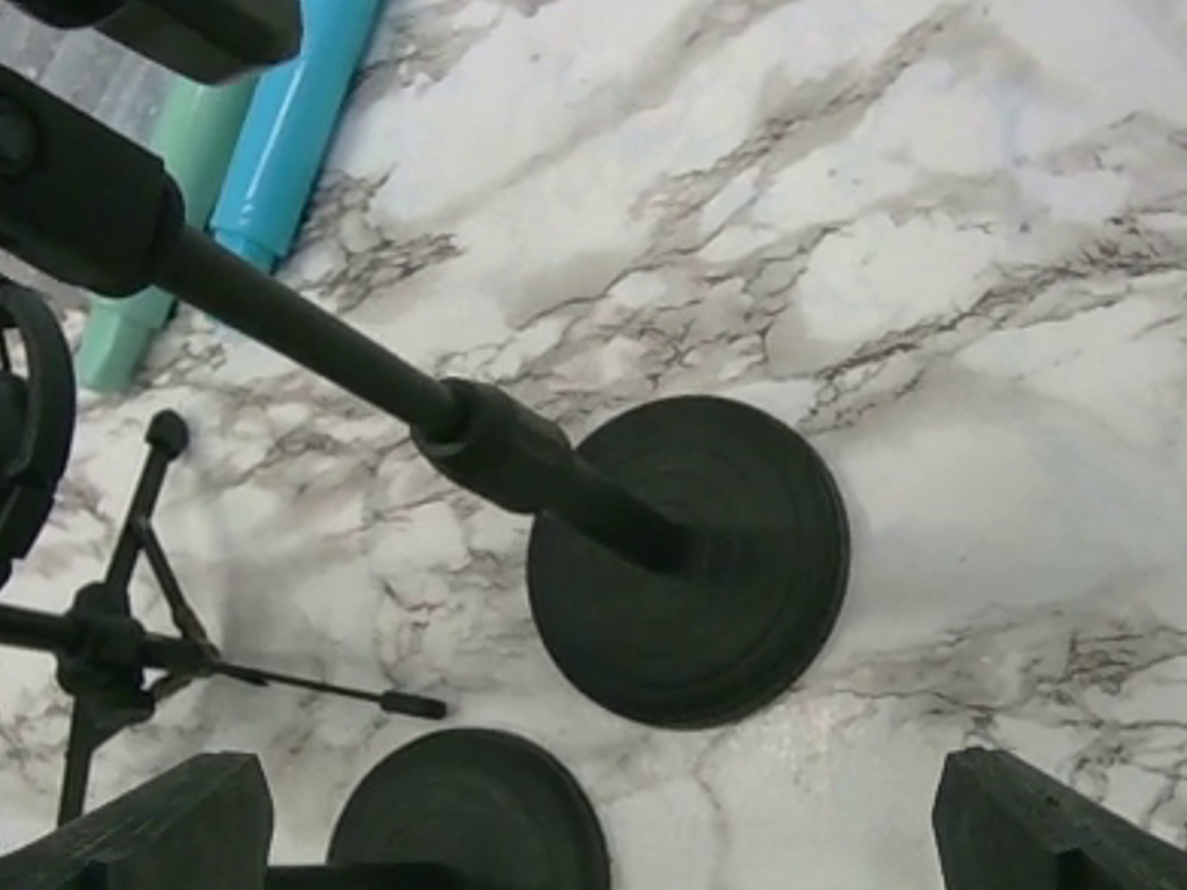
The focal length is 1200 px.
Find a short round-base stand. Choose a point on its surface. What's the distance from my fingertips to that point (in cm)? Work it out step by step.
Where the fingertips would meet: pixel (599, 784), depth ≈ 14.9 cm
Short round-base stand: pixel (690, 648), depth ≈ 38.2 cm
Forward = object depth - fingertip depth = 38.2 - 14.9 = 23.3 cm
Right of the fingertips ≈ 1.9 cm
Down from the fingertips ≈ -1.2 cm
Straight-line distance = √(forward² + right² + down²) = √(23.3² + 1.9² + (-1.2)²) = 23.4 cm
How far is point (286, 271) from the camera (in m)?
0.51
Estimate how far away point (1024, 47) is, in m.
0.38
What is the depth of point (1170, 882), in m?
0.10
